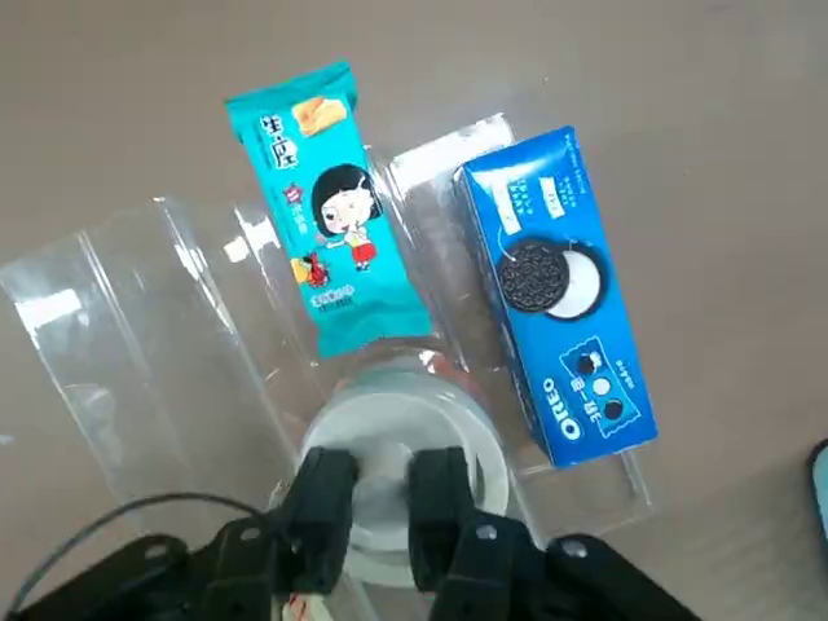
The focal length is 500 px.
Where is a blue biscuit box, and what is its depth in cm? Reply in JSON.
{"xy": [545, 259], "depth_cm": 26.1}
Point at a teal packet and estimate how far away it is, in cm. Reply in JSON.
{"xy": [298, 130], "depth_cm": 21.2}
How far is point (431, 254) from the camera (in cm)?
34.1
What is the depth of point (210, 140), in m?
0.328
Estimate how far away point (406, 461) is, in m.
0.153
